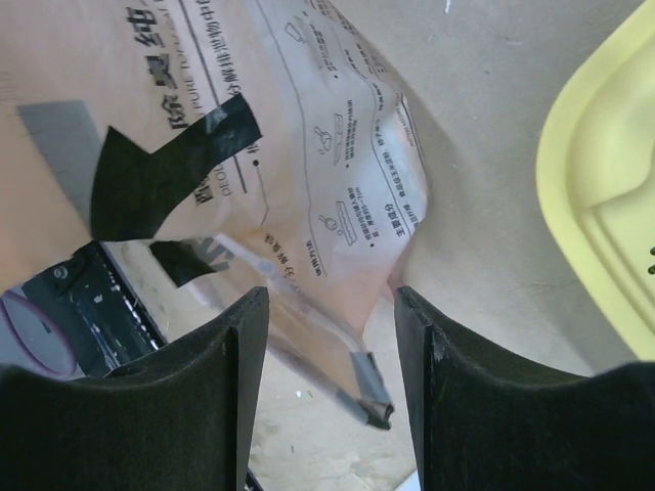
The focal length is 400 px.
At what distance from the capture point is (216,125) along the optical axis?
0.464 feet

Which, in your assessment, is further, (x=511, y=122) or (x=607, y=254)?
(x=511, y=122)

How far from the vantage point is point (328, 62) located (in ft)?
0.584

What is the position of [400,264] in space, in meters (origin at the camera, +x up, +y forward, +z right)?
(-0.010, 0.300, 0.049)

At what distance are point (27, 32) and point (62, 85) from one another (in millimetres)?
13

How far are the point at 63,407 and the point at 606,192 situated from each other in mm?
189

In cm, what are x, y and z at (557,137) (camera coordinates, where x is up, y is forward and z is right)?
(5.2, 18.2, 10.2)

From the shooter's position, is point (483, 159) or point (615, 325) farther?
point (483, 159)

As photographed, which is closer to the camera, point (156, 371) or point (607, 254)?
point (156, 371)

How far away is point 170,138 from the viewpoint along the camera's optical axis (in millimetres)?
126

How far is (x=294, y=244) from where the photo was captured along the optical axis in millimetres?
181

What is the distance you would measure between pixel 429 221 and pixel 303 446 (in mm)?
226

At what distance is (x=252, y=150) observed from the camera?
15.1 cm

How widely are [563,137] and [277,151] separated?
5.08 inches

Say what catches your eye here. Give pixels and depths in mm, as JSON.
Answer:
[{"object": "bag", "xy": [298, 153], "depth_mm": 168}]

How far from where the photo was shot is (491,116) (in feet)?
0.874

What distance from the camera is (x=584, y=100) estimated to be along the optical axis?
6.92 inches

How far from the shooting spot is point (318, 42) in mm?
176
